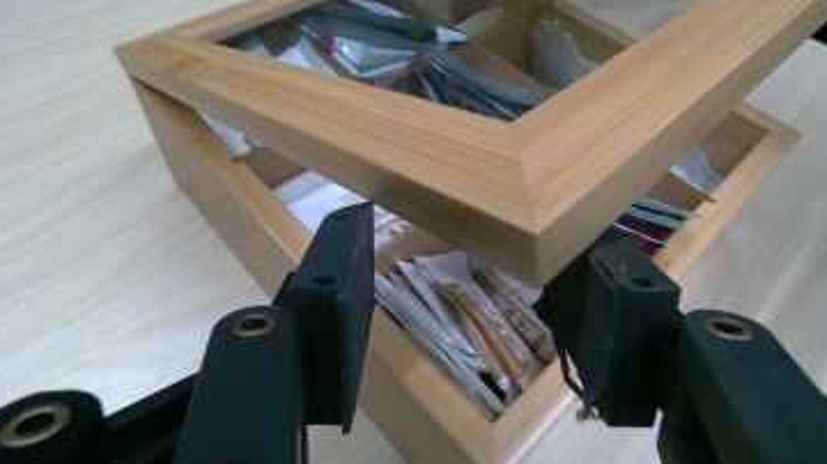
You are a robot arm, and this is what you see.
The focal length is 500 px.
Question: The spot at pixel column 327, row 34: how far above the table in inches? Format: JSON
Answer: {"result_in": 3.0}

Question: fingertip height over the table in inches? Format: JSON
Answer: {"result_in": 5.1}

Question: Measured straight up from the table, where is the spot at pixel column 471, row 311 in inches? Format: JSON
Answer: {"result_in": 2.1}

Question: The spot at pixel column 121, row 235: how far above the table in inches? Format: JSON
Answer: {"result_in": 0.0}

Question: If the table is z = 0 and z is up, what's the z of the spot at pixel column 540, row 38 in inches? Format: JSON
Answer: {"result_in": 2.6}

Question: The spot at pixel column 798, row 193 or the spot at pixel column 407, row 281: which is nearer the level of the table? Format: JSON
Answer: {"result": "spot at pixel column 798, row 193"}

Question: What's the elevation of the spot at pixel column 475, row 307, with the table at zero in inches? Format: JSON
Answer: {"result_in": 2.1}

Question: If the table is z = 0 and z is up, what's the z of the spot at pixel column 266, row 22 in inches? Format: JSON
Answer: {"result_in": 3.1}

